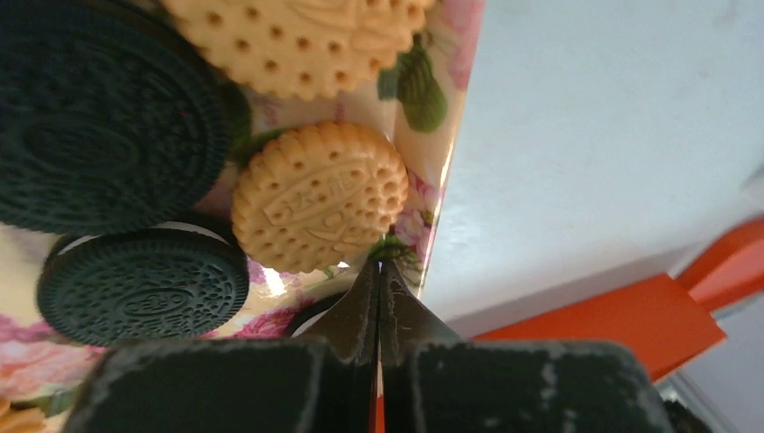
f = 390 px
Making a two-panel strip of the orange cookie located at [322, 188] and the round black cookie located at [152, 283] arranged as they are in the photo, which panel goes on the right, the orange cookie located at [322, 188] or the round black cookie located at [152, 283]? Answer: the orange cookie
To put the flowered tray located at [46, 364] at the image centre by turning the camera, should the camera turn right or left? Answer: left
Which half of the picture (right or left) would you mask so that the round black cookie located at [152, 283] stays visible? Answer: right
